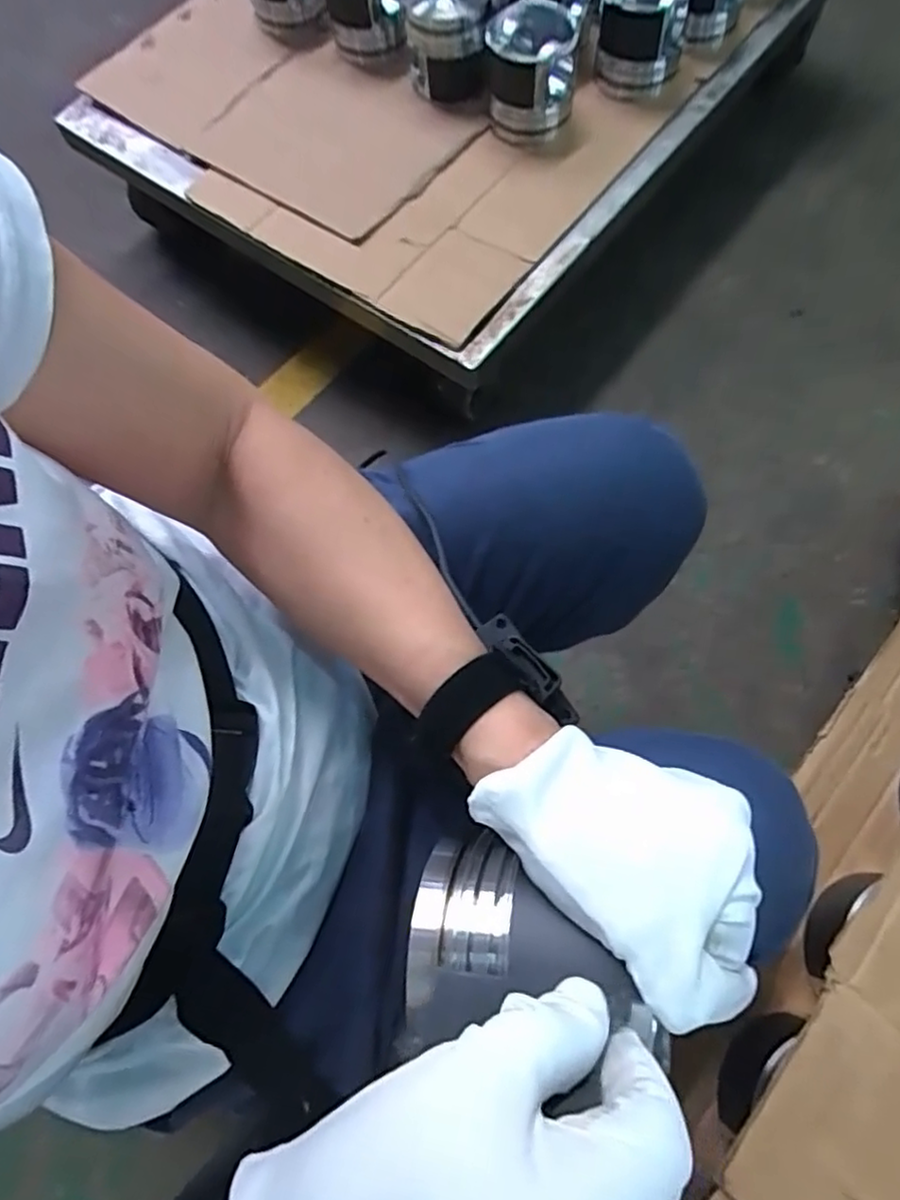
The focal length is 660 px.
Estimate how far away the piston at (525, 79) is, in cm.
82.8
